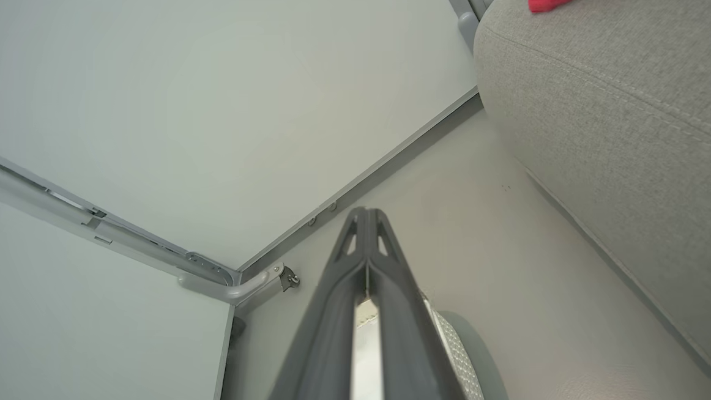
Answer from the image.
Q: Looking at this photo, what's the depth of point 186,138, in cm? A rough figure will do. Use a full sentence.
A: The camera is separated from point 186,138 by 69 centimeters.
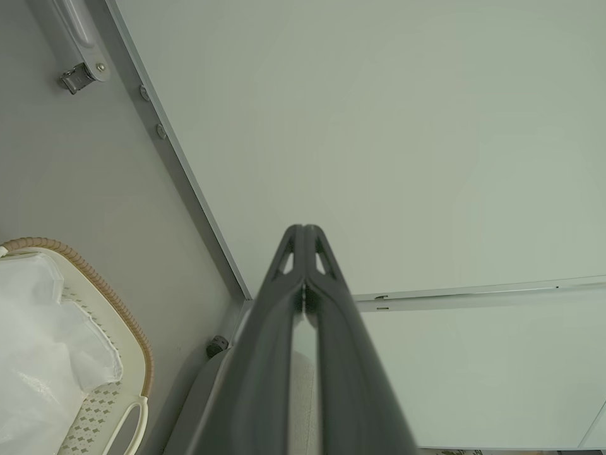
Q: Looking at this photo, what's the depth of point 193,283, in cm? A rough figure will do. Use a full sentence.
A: The camera is separated from point 193,283 by 82 centimeters.
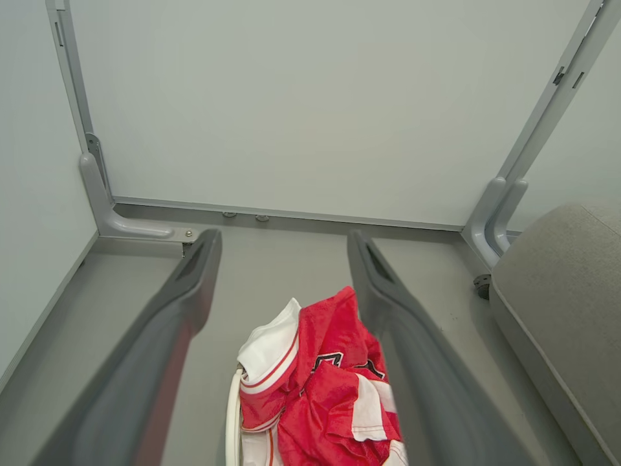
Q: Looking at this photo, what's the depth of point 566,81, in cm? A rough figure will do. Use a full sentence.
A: The camera is separated from point 566,81 by 70 centimeters.
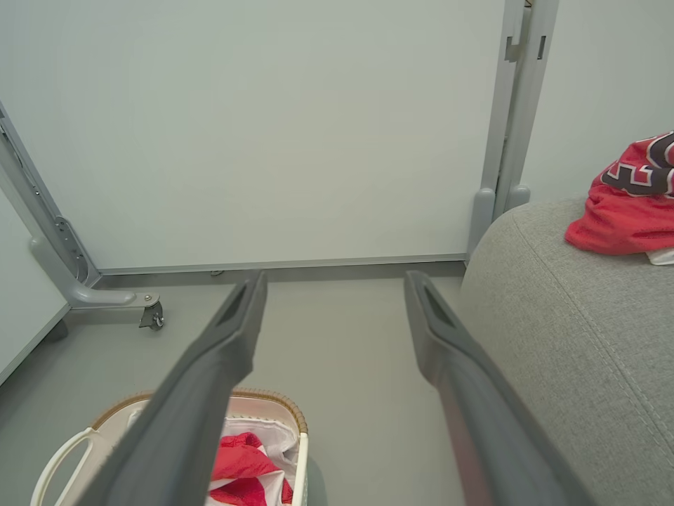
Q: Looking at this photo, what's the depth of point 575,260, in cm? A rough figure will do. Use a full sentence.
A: The camera is separated from point 575,260 by 34 centimeters.
